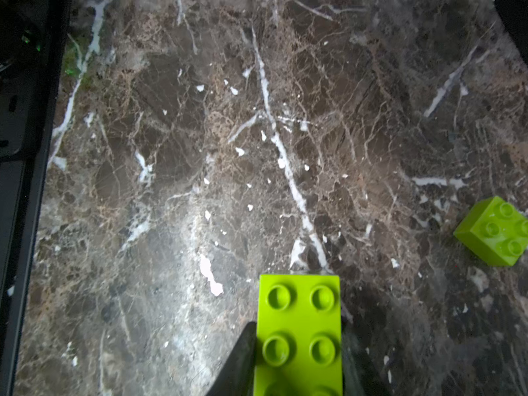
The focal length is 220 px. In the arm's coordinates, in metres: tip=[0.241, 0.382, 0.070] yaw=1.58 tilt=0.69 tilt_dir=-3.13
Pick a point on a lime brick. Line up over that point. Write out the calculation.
Lime brick: pixel (297, 360)
Where the gripper would land: (297, 330)
Offset right in the image ≈ 0.000 m
Offset up in the image ≈ -0.003 m
Image right, in the arm's axes = (cos(yaw), sin(yaw)) = (cos(1.58), sin(1.58)) = (-0.009, 1.000)
Image up, in the arm's axes = (-sin(yaw), cos(yaw)) = (-1.000, -0.009)
Move = offset right × image right + offset up × image up = 0.000 × (-0.009, 1.000) + (-0.003) × (-1.000, -0.009) = (0.003, 0.000) m
Target = tip + move = (0.241, 0.382) + (0.003, 0.000) = (0.244, 0.382) m
Length of the move = √(0.003² + 0.000²) = 0.003 m
Already lined up (within 0.02 m)? 0.003 < 0.02, so yes
